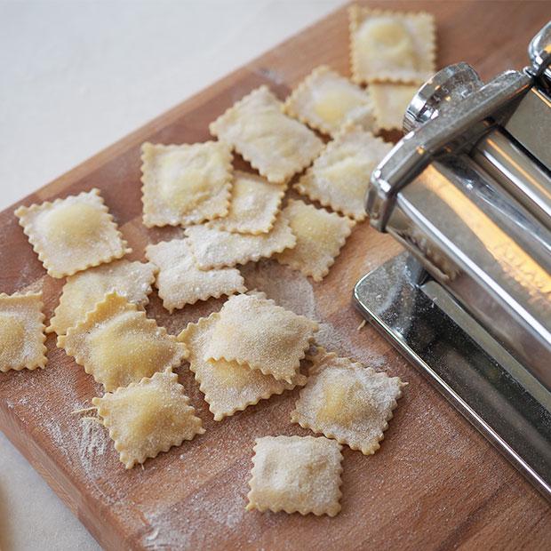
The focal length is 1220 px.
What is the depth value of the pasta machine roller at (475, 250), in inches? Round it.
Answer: About 20 inches.
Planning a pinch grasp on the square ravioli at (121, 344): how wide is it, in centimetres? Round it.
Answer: It measures about 4 centimetres.
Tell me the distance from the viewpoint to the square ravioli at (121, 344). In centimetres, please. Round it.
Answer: 58 centimetres, roughly.
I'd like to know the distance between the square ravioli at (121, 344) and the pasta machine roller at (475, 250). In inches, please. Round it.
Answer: Straight line: 7 inches.
